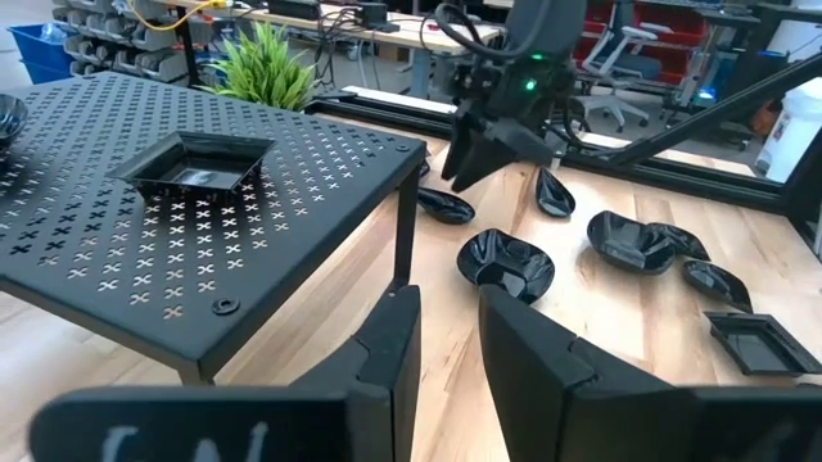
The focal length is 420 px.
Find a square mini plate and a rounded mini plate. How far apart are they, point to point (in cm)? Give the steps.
Square mini plate: pixel (760, 345), depth ≈ 33.5 cm
Rounded mini plate: pixel (501, 261), depth ≈ 37.9 cm
Offset in the image plane ≈ 21.4 cm
Depth offset = 37.9 - 33.5 = 4.4 cm
Total distance = sqrt(offset in the image plane^2 + depth offset^2) = sqrt(21.4^2 + 4.4^2) = 21.8 cm
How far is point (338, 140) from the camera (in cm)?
29.1
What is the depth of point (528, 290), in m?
0.35
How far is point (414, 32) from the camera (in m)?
2.01
